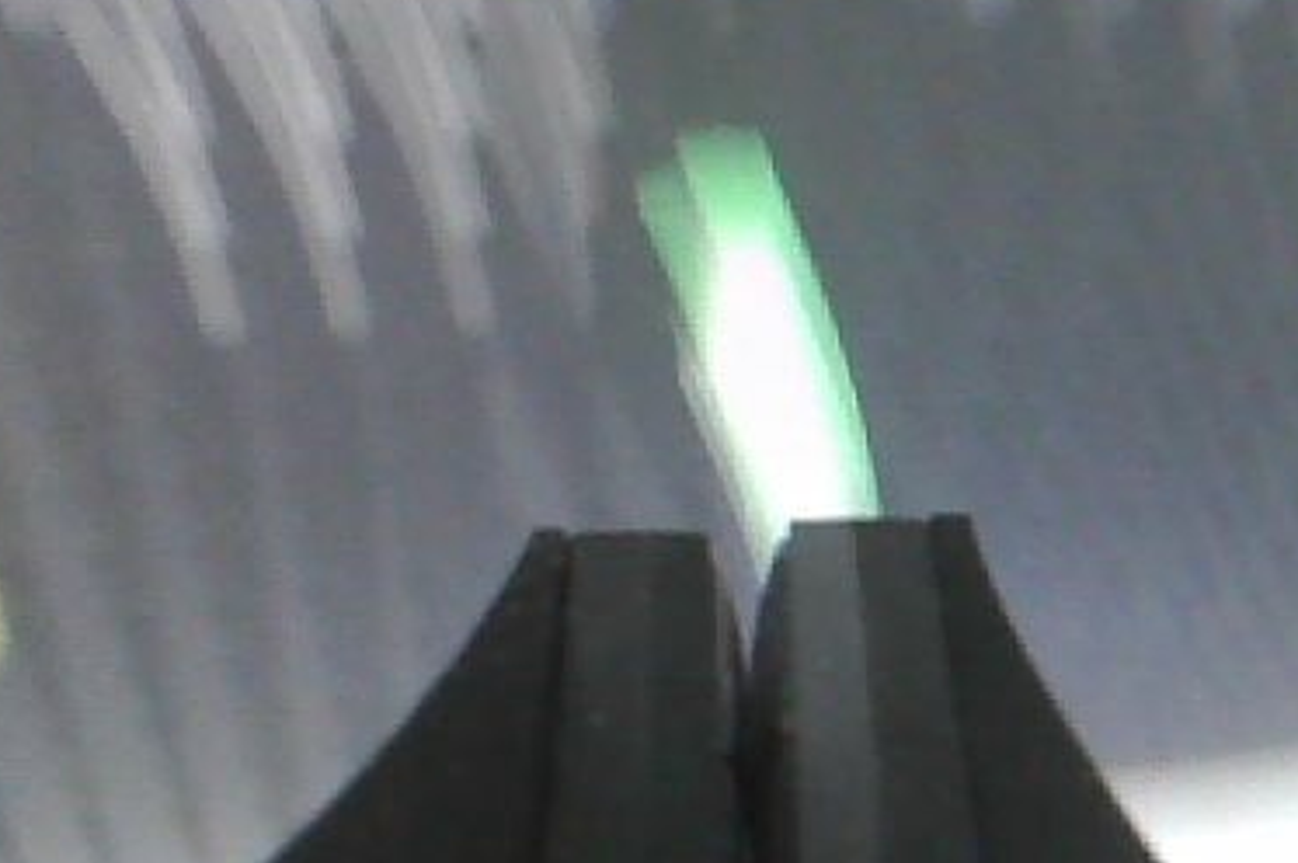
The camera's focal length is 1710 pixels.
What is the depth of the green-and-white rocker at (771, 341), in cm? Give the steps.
Actual size ≈ 2.6 cm
Edge pixels: (681, 372), (836, 320)
Size in the image = √((836 - 681)² + (372 - 320)²) = 163 px
Depth = focal length · actual size / size in the image = 1710 · 2.6 / 163 = 27.3 cm
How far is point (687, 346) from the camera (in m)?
0.263
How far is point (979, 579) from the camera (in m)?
0.102
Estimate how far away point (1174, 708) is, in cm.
35.2
